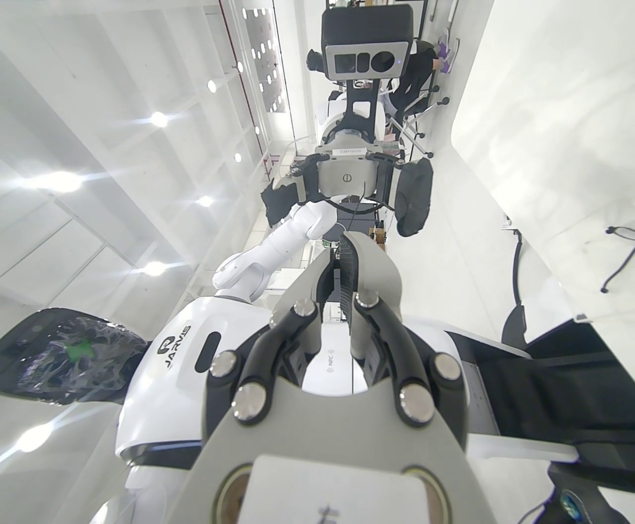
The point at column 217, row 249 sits 519 cm from the camera.
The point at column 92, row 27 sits 292 cm from the camera.
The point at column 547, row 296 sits 64 cm from the camera.
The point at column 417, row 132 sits 293 cm from the camera.
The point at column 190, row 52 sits 424 cm from the camera.
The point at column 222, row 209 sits 530 cm from the camera.
